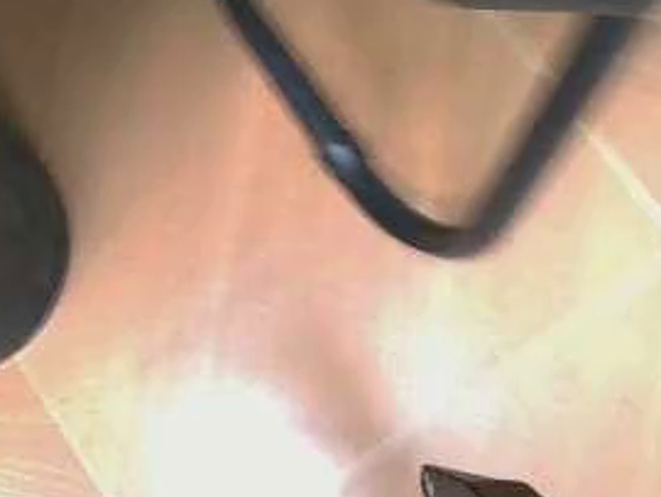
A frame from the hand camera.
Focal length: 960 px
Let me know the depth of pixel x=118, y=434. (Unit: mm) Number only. 693
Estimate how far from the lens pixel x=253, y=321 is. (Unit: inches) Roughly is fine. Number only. 28
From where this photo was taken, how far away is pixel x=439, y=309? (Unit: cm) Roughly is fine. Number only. 70
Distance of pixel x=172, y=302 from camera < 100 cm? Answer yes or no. Yes.
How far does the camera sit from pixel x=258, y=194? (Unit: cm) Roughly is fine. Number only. 72
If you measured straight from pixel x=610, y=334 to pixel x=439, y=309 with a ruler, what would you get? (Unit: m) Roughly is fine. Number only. 0.11
